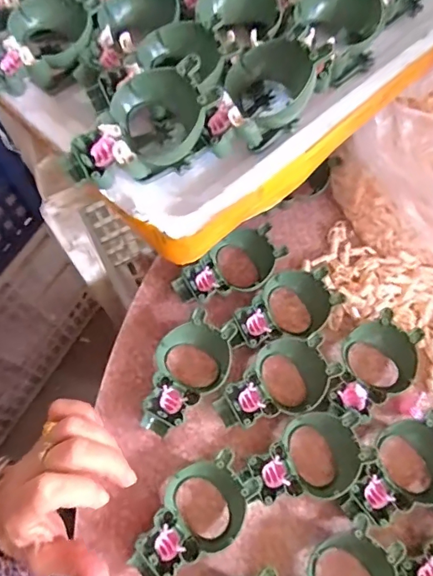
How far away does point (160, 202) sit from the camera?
27.4cm

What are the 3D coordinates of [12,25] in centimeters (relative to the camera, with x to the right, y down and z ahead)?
(-15.1, -19.5, 32.1)

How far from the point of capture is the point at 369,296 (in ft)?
1.239

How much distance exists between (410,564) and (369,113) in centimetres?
32.6

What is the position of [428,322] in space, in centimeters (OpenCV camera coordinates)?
(18.7, 3.1, 37.2)

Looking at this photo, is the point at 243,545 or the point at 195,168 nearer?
the point at 195,168

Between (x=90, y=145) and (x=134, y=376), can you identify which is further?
(x=134, y=376)

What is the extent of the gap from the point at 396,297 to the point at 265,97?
0.674 ft

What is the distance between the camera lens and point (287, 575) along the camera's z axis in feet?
1.009

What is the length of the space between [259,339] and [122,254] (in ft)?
1.208

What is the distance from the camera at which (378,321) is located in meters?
0.356

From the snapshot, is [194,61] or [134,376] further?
[134,376]

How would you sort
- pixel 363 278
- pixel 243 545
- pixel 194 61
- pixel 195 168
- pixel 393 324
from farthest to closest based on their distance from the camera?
1. pixel 363 278
2. pixel 393 324
3. pixel 243 545
4. pixel 195 168
5. pixel 194 61

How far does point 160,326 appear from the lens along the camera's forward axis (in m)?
0.381

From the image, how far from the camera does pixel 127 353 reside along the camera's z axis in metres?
0.371

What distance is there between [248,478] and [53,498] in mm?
136

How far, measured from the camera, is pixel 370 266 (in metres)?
0.387

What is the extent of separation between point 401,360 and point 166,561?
9.32 inches

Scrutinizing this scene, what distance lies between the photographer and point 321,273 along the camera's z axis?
0.369m

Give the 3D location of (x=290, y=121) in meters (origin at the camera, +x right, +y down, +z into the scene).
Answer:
(0.047, -0.105, 0.271)

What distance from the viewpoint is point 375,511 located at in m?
0.309

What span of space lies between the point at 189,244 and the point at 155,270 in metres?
0.150

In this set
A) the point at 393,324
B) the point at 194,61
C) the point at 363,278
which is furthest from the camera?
the point at 363,278
